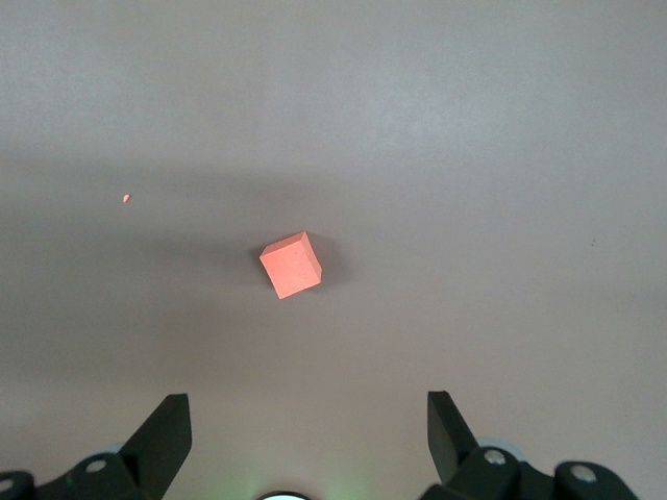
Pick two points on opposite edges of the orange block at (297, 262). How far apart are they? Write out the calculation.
Real size ≈ 6.3 cm
Edge pixels: (269, 275), (314, 255)
Apparent size = sqrt((314 - 269)^2 + (275 - 255)^2) = 49 px
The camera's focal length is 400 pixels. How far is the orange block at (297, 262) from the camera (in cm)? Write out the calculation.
Distance = focal length * real size / apparent size = 400 * 6.3 / 49 = 51.4 cm
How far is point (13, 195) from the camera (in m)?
0.562
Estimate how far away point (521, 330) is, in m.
0.591
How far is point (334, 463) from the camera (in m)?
0.658
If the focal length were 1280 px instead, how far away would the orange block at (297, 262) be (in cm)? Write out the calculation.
Distance = focal length * real size / apparent size = 1280 * 6.3 / 49 = 164.6 cm
